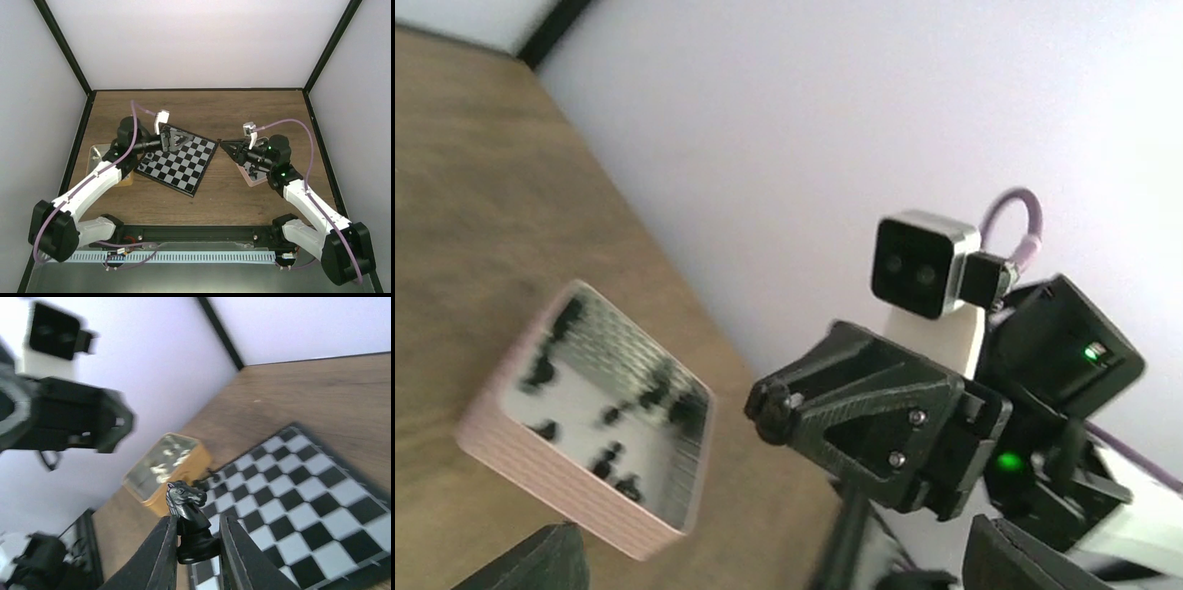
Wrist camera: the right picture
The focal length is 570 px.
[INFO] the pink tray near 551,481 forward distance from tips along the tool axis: 23.9 centimeters
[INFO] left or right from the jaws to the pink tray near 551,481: left
